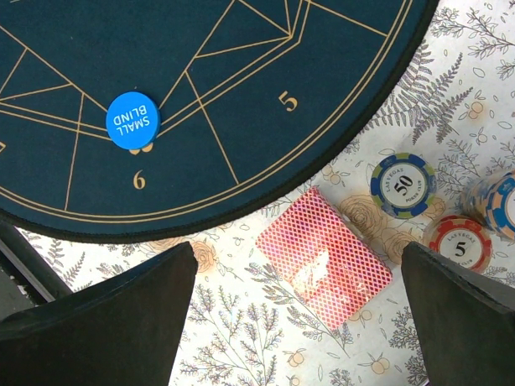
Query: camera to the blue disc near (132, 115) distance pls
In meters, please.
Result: 0.315 metres.
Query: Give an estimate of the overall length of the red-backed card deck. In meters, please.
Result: 0.092 metres.
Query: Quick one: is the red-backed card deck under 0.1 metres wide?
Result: Yep.
